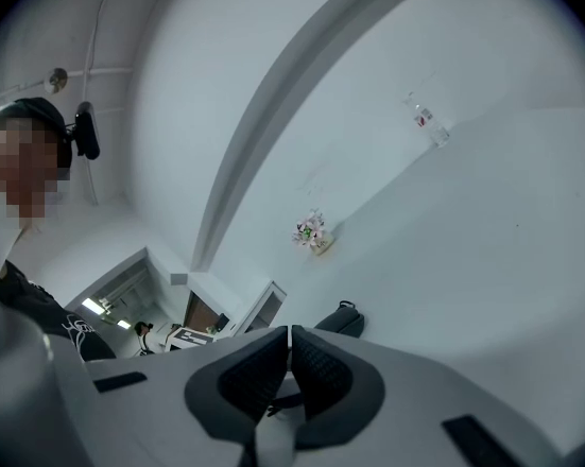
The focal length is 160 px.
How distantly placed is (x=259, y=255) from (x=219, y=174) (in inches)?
25.59

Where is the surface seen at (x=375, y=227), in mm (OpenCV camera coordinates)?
(256, -21, 466)

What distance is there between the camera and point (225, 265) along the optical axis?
4.912ft

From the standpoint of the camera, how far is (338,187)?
77.6 centimetres

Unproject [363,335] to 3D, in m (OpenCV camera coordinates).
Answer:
(0.109, 0.155, 0.205)

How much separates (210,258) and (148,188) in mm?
947

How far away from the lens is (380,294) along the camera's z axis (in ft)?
0.809

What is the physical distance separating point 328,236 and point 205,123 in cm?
87.8

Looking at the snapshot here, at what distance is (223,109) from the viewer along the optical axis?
65.7 cm

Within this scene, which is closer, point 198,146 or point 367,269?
point 367,269

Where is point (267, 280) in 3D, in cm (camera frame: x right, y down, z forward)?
(-22.1, 40.7, 133.8)

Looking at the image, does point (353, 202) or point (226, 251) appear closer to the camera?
point (353, 202)

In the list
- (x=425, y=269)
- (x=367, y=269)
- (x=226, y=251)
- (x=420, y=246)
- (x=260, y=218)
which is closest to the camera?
(x=425, y=269)

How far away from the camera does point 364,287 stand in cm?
29.9

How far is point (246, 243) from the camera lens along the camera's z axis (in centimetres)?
122.3

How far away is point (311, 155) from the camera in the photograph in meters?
0.754

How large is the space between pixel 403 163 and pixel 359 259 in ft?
1.734

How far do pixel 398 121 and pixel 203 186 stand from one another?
1.092 metres

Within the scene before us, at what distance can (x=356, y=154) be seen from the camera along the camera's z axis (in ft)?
2.208

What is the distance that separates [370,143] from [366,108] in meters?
0.154

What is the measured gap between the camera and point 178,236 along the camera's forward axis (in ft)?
4.416

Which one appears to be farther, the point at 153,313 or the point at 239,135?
the point at 153,313

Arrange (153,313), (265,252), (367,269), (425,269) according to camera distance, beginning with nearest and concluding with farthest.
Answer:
(425,269)
(367,269)
(265,252)
(153,313)
